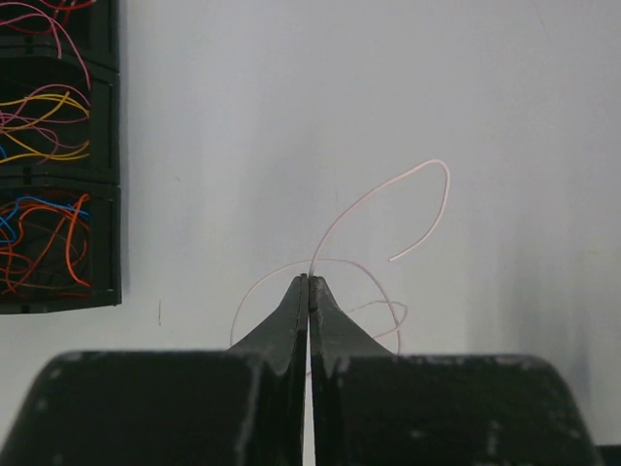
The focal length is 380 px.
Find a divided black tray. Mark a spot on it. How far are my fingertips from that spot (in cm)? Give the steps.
Where the fingertips would meet: pixel (309, 281), depth ≈ 14.9 cm
Divided black tray: pixel (37, 232), depth ≈ 40.1 cm
Ahead = object depth - fingertip depth = 40.1 - 14.9 = 25.2 cm
Right of the fingertips ≈ -29.4 cm
Down from the fingertips ≈ -2.1 cm
Straight-line distance = √(ahead² + right² + down²) = √(25.2² + (-29.4)² + (-2.1)²) = 38.8 cm
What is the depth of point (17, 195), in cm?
35.1
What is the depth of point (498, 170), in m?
0.428
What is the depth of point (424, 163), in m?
0.426
